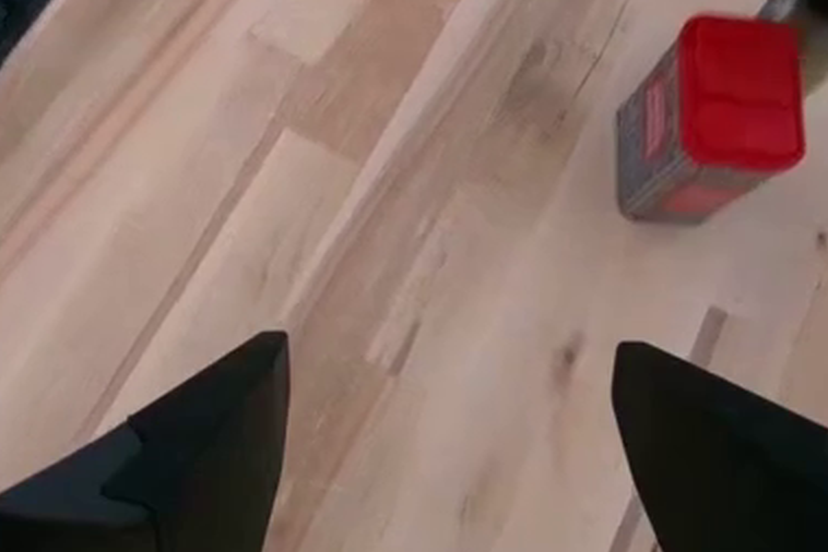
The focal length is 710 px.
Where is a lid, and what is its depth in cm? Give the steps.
Position in the image: (739, 53)
Edges: (681, 94), (801, 90)
Size in the image = sqrt((801 - 681)^2 + (94 - 90)^2) = 120 px
Physical size ≈ 4.8 cm
Depth = focal length * physical size / size in the image = 710 * 4.8 / 120 = 28.4 cm
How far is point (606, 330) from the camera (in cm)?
33.2
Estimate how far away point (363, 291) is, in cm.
33.1
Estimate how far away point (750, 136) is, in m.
0.27
